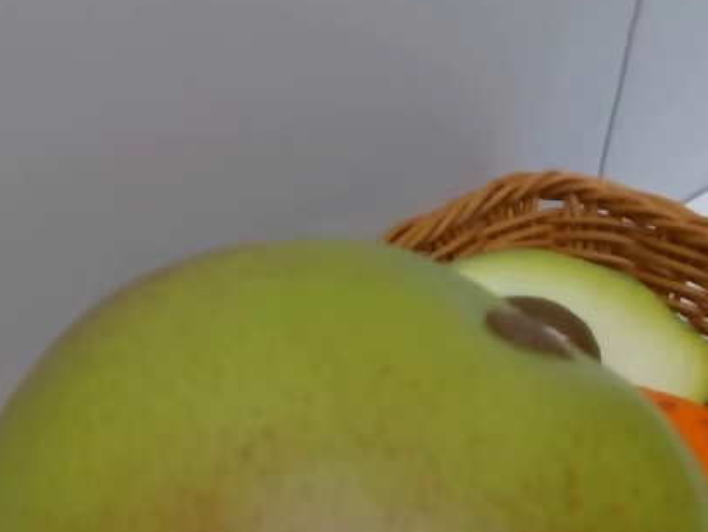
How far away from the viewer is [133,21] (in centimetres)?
21.1

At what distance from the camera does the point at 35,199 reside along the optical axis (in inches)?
8.46

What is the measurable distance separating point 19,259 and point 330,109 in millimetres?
84

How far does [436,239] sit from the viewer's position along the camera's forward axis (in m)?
0.288

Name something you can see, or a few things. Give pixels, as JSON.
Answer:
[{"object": "pear", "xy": [337, 505]}]

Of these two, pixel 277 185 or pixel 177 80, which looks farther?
pixel 277 185

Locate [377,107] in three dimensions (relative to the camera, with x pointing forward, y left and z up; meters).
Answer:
(0.270, -0.006, 0.040)

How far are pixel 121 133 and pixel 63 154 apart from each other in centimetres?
1.4

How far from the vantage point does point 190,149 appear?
236mm

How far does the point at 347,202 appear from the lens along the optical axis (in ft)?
0.918

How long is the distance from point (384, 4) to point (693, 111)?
161 millimetres

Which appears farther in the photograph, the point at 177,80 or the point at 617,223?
the point at 617,223

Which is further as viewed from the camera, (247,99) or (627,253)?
(627,253)

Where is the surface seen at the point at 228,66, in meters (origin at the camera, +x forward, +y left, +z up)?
(0.232, 0.027, 0.044)

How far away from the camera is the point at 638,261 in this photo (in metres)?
0.295

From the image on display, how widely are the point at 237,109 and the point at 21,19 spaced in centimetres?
5.7

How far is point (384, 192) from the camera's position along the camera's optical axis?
0.287 meters

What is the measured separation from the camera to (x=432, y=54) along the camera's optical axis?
0.896ft
